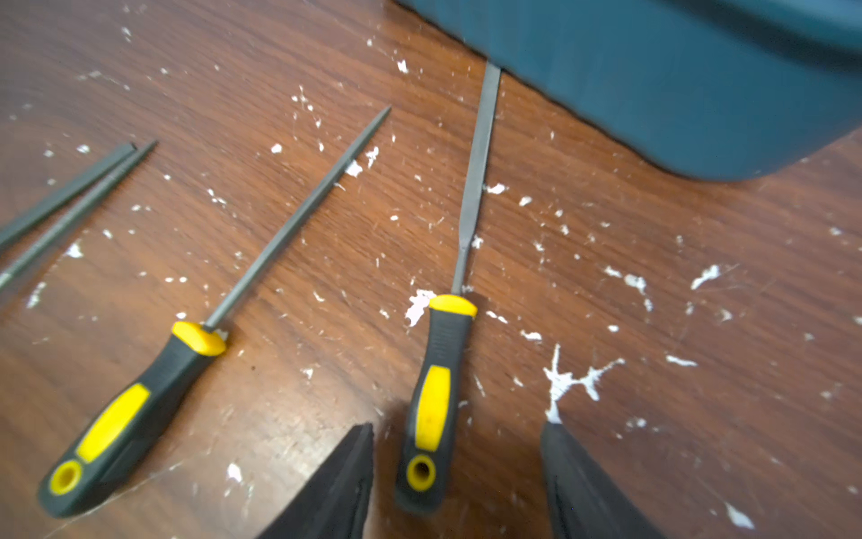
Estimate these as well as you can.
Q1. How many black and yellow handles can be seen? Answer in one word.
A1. Two

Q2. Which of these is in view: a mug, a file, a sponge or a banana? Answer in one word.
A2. File

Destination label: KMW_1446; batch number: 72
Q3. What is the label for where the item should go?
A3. KMW_1446

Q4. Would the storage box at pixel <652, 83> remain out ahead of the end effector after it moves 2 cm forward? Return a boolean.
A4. true

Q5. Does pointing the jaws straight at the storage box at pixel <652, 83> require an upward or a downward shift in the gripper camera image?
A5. up

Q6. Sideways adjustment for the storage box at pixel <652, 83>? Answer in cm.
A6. 7.0 cm to the right

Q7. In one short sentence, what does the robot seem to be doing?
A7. It seems to be picking up hand tools from a table, perhaps to put them in a bin.

